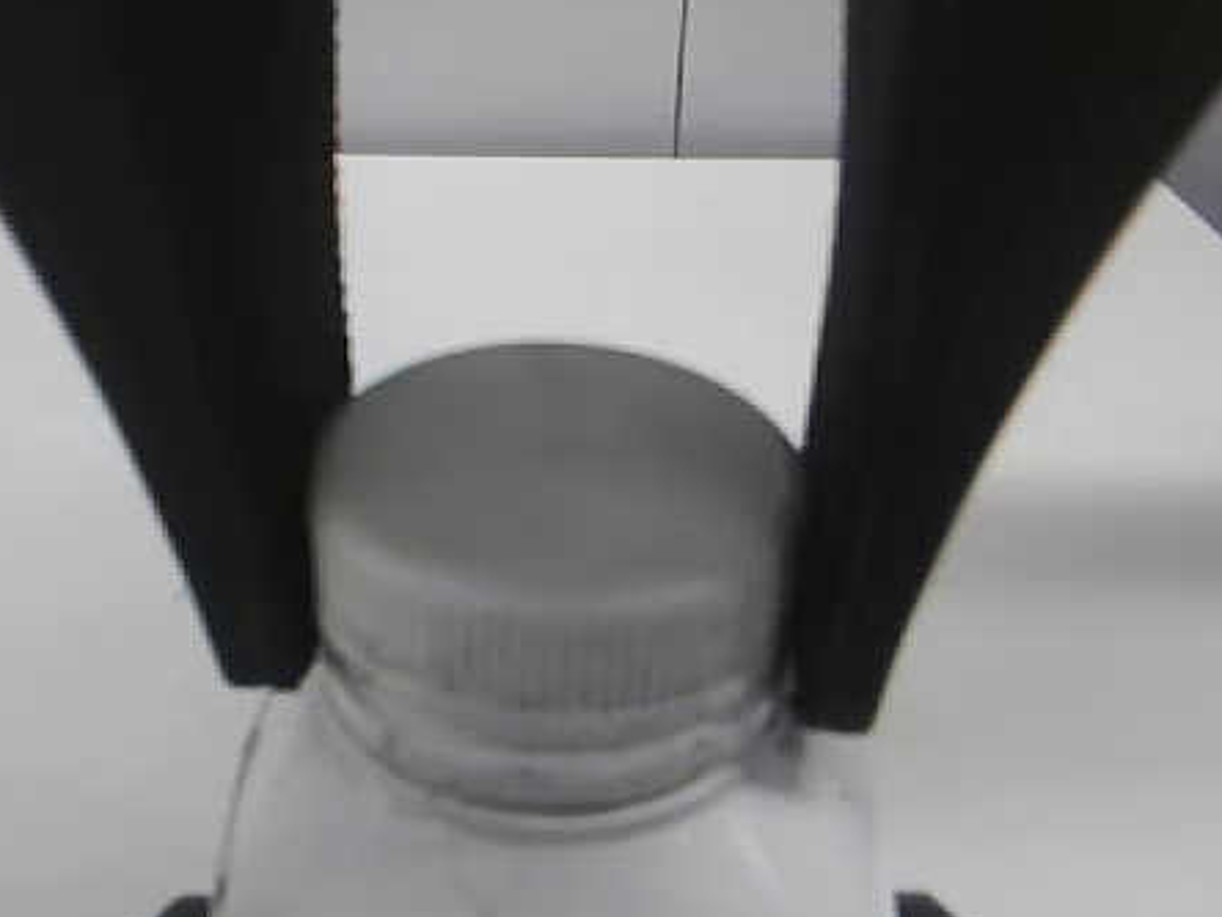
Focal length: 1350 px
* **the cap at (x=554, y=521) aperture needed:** 0.031 m
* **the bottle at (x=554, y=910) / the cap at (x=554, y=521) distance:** 0.028 m
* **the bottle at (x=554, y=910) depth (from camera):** 0.096 m
